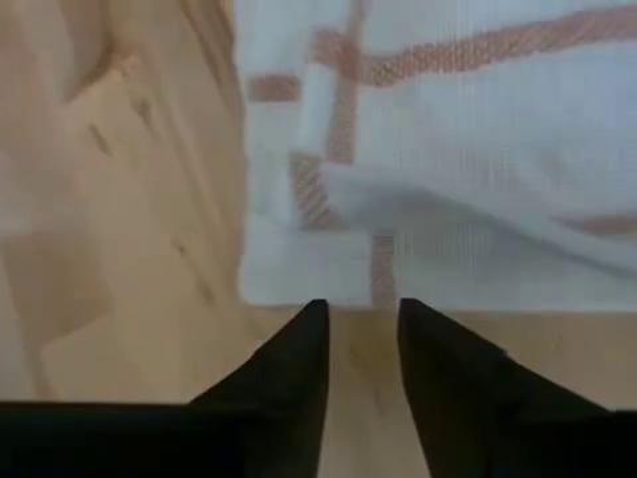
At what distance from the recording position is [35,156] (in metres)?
0.175

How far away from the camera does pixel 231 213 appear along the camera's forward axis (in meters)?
0.144

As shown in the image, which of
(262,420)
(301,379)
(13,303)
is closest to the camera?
(262,420)

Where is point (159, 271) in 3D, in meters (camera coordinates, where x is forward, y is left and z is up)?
(0.152, 0.057, -0.012)

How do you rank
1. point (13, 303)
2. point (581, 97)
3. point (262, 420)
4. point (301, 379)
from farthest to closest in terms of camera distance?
point (13, 303) → point (581, 97) → point (301, 379) → point (262, 420)

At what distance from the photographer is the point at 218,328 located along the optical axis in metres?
0.143

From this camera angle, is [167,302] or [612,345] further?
[167,302]

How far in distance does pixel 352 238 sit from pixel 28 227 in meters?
0.139

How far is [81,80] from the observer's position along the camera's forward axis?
17.0 centimetres

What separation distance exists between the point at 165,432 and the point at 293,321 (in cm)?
5.4

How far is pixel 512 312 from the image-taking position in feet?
0.370

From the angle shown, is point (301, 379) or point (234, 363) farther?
point (234, 363)

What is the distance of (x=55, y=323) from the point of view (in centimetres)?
16.7

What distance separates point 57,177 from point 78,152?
1.4 cm

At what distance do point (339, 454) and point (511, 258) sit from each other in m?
0.076

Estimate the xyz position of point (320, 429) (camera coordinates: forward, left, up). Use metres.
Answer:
(0.086, 0.000, -0.038)

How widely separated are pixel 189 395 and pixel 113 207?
0.075m

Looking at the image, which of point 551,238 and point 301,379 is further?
point 551,238

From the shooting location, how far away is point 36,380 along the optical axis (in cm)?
16.9

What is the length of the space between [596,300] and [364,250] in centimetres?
6.0

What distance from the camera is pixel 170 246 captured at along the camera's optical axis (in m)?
0.151

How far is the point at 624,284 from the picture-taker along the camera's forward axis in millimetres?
105

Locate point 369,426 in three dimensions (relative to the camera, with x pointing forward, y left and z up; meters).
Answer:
(0.125, -0.015, -0.055)
